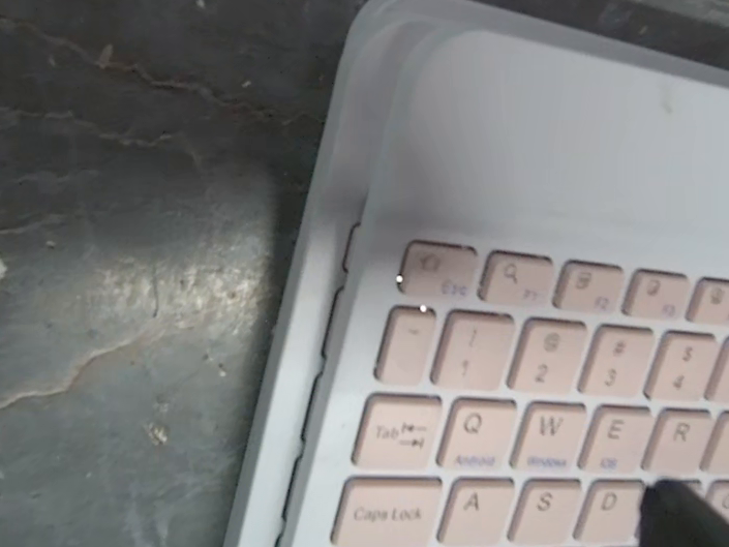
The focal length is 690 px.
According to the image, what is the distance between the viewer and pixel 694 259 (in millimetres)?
150

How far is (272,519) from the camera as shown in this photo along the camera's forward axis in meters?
0.15

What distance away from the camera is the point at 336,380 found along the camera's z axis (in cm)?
13.3

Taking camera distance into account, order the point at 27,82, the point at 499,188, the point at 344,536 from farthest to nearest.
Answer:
1. the point at 344,536
2. the point at 499,188
3. the point at 27,82

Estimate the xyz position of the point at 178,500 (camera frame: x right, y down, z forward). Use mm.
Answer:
(-39, 42, 150)

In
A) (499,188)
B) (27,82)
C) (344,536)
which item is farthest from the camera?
(344,536)

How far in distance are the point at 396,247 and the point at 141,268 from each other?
0.153ft

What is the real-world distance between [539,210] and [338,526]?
0.07 meters

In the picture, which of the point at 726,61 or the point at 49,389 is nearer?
the point at 49,389

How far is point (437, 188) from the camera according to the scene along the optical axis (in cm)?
12.4

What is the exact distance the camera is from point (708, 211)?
0.480ft

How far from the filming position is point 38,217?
0.377 ft

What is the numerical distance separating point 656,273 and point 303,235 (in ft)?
0.23

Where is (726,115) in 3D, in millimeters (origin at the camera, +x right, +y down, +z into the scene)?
(68, -29, 137)

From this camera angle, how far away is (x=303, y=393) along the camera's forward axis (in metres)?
0.14

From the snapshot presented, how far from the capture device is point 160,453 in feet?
0.47

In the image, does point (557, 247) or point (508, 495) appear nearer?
point (557, 247)

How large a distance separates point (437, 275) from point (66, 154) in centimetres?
6.9

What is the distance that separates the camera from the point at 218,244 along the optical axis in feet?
0.42

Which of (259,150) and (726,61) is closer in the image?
(259,150)

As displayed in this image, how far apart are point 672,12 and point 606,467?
3.60 inches

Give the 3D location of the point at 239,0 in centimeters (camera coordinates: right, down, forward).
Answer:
(-2.1, -4.4, 11.1)

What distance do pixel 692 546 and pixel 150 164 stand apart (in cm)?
9.2
